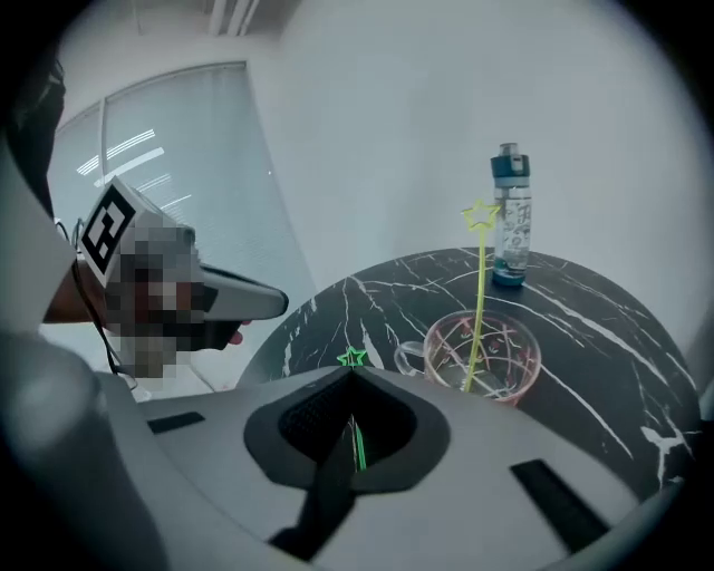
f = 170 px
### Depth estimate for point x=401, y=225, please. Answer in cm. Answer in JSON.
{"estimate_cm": 73}

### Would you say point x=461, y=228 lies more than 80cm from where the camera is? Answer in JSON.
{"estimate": false}

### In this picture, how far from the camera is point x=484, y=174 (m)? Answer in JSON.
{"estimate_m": 0.43}

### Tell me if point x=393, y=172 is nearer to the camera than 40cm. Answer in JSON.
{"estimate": false}

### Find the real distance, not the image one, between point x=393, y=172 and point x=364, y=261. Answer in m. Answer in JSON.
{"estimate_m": 0.49}

